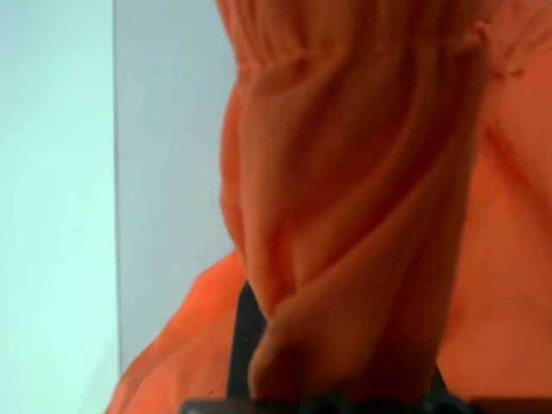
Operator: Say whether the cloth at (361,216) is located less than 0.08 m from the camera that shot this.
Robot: Yes
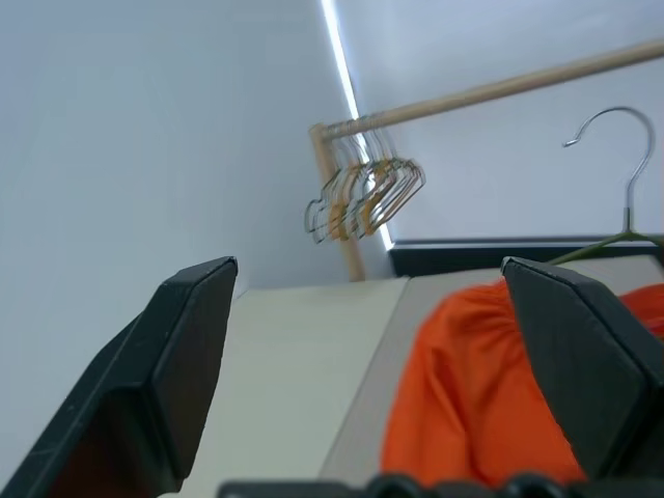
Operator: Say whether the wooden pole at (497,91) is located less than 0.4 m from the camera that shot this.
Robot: No
